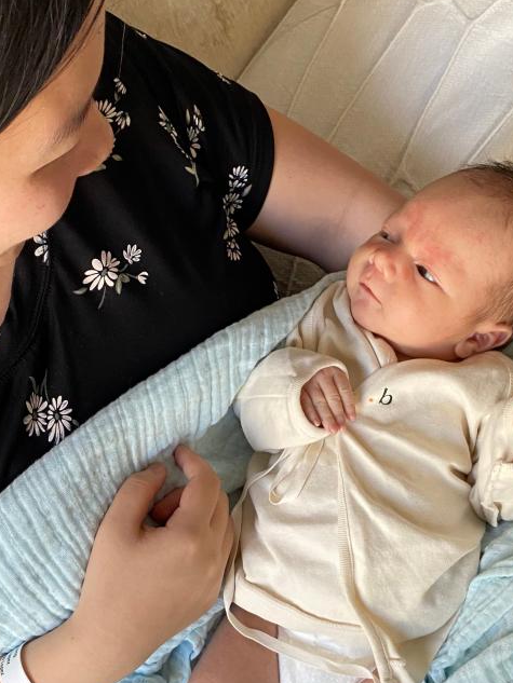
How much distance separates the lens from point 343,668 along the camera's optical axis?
37.2 inches

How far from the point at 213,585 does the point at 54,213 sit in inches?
14.8

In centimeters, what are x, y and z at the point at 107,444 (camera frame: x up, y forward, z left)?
(-9, 92, 14)

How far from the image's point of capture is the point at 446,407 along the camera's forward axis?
3.31ft

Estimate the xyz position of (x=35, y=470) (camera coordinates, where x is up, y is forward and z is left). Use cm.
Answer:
(-11, 88, 19)

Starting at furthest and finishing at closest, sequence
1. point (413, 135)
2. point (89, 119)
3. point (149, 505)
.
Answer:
point (413, 135) > point (149, 505) > point (89, 119)

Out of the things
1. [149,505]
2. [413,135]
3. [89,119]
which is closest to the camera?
[89,119]

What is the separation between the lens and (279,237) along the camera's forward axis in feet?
3.98

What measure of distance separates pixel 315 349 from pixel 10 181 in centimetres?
46

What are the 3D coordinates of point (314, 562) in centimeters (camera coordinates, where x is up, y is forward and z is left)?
(-21, 96, -6)

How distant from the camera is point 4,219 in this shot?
0.70 metres

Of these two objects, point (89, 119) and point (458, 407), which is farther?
point (458, 407)

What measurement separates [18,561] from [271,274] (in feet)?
1.58

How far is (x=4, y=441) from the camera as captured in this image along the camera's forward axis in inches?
34.8

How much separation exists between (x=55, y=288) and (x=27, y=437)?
0.45ft

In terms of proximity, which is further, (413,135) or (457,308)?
(413,135)

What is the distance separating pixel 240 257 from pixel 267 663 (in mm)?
420

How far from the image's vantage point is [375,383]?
3.38ft

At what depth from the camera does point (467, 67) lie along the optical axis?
1322mm

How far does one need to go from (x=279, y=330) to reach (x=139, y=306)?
149mm

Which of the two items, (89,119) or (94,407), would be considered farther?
(94,407)

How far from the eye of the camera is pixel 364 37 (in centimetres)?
138

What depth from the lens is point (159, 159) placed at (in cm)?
102
